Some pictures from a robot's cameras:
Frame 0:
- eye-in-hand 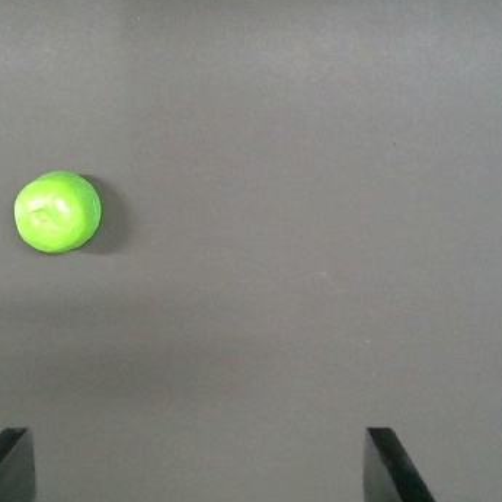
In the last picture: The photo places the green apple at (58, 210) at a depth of 50.5 cm.
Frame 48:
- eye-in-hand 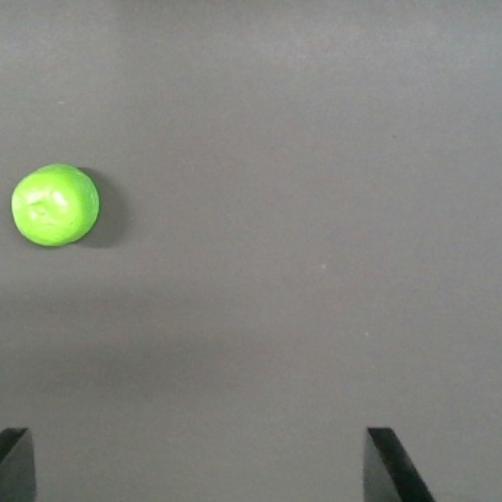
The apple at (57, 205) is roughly 8.3 cm across.
